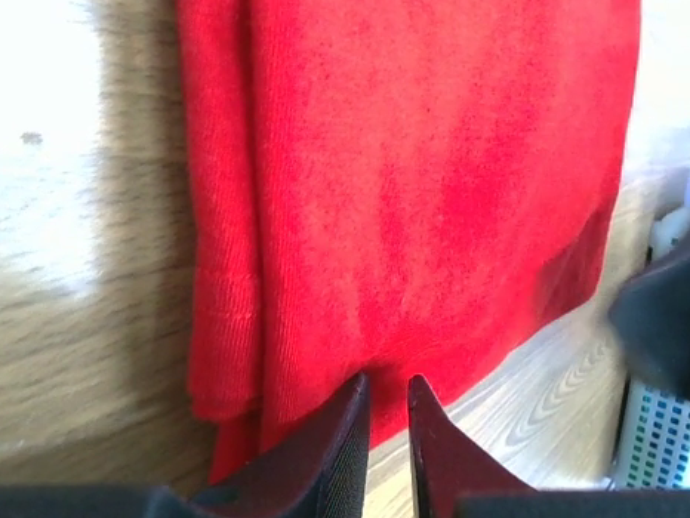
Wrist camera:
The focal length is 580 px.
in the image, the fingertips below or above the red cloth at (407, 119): Below.
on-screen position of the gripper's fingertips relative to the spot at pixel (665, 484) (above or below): Above.
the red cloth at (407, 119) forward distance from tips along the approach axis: 0.047 m.
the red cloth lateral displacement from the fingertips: Right 0.006 m.
